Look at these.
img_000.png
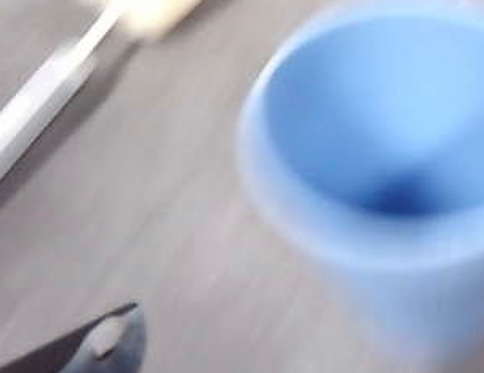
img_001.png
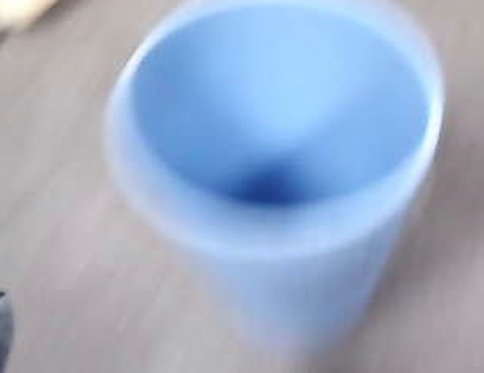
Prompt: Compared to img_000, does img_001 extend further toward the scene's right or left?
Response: right

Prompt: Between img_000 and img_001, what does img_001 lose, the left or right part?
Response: left

